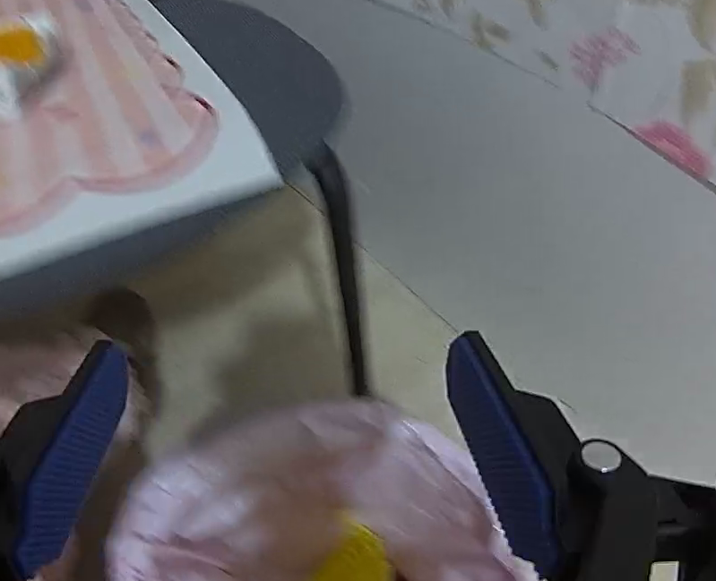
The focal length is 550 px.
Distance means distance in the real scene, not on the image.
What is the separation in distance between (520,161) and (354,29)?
278mm

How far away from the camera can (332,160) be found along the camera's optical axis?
1.081 feet

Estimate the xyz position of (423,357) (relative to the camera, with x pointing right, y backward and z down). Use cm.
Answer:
(9.3, -77.5, 9.5)

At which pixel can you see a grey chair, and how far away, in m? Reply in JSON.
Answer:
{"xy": [250, 55], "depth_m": 0.347}

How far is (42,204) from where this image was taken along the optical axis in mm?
245

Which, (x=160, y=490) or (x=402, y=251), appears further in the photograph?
(x=402, y=251)

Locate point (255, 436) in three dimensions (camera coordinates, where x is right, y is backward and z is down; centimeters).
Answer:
(-6.9, -37.7, 10.4)

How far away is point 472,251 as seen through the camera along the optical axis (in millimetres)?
688

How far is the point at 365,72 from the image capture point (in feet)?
2.215

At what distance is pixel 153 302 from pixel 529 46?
62.7cm

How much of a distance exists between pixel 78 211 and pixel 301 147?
0.420 feet

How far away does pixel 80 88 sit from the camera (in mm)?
325

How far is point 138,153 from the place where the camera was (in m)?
0.272

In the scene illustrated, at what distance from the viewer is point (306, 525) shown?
1.544 feet

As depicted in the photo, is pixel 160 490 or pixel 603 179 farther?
pixel 603 179

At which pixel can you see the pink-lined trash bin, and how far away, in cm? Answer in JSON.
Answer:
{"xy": [187, 512], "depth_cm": 35.1}

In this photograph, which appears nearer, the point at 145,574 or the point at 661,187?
the point at 145,574

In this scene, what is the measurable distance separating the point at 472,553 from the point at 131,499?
0.826ft

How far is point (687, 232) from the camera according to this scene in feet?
1.420
